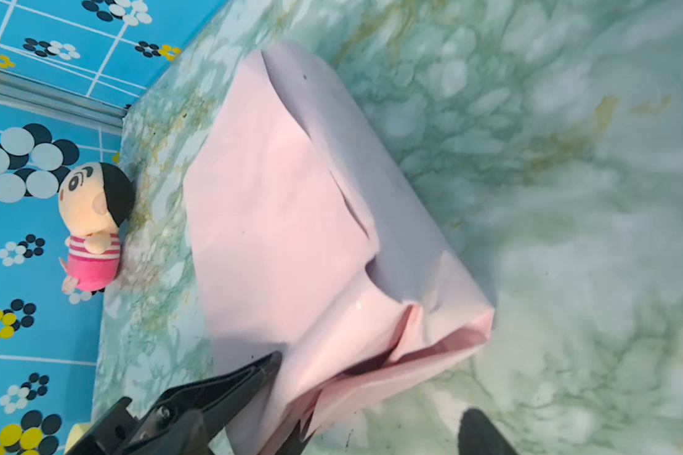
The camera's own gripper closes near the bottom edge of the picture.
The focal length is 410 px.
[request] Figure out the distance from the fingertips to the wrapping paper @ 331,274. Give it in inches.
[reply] 3.5
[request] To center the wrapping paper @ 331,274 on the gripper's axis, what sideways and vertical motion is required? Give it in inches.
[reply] 0.2 to the right, 0.8 down
